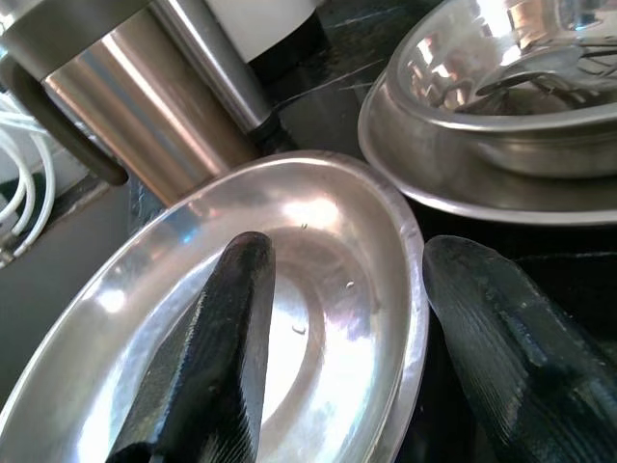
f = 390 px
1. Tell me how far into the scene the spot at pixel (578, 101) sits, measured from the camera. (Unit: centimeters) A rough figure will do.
Relative to the camera, the spot at pixel (578, 101) sits at a depth of 15cm.
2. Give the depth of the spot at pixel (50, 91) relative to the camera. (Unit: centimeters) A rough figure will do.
The spot at pixel (50, 91) sits 23cm from the camera.
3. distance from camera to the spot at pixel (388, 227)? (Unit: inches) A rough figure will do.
Looking through the camera, the spot at pixel (388, 227) is about 6in away.
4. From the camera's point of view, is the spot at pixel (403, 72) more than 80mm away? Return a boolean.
True
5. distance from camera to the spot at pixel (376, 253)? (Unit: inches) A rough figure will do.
The spot at pixel (376, 253) appears at a camera distance of 6in.
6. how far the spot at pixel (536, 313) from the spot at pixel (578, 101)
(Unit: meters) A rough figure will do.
Going straight from the spot at pixel (536, 313) to the spot at pixel (578, 101) covers 0.12m.
